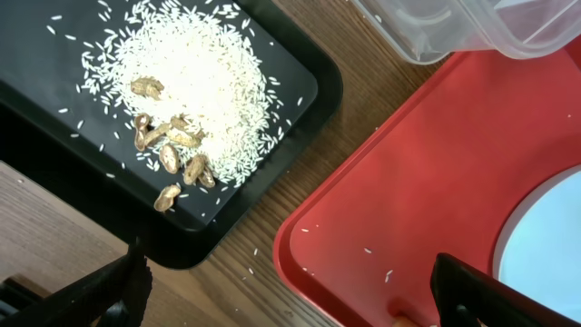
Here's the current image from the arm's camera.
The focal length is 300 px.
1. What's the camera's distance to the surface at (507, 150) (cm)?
Roughly 24 cm
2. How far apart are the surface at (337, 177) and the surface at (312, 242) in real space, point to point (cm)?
Roughly 7 cm
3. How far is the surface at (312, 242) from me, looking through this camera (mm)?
Roughly 259 mm
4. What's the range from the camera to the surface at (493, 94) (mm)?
Roughly 232 mm
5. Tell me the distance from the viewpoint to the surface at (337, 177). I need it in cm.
Roughly 24 cm
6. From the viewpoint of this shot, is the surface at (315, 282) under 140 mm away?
No
